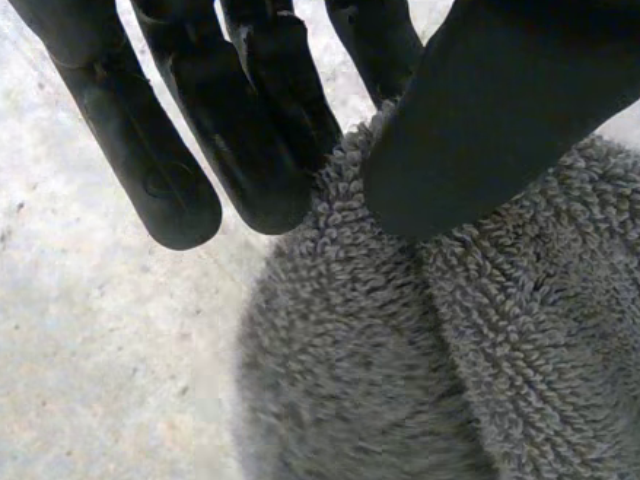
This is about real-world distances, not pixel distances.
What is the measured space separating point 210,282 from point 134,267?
9.2cm

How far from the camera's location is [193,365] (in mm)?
662

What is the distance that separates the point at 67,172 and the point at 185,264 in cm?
19.3

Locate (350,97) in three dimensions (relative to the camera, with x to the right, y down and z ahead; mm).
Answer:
(44, -204, 818)

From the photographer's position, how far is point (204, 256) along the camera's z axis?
710 millimetres

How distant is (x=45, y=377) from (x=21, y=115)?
34.0cm

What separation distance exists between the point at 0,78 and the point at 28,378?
399mm

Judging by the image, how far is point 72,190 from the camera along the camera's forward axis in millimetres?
719

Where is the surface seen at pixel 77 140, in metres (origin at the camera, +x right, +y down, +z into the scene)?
(-0.311, -0.128, 0.744)

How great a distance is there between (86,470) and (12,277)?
0.237 meters

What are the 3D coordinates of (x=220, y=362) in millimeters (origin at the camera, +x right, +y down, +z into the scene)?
(-115, 142, 668)

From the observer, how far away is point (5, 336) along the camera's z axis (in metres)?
0.648

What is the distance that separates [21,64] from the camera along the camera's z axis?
0.771 meters

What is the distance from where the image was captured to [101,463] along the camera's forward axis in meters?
0.614

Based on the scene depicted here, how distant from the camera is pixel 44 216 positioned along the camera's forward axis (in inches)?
27.65

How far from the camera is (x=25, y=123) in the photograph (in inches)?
29.23

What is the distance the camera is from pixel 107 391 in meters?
0.641

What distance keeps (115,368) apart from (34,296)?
128 mm
